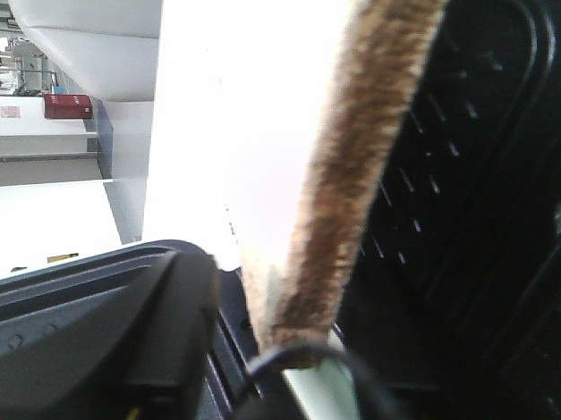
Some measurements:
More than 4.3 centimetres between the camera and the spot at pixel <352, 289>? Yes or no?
Yes.

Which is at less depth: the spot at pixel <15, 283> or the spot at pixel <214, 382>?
The spot at pixel <214, 382>.

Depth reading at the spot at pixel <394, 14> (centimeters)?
~6.6 centimetres.

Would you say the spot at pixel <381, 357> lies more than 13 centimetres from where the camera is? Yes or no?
No.

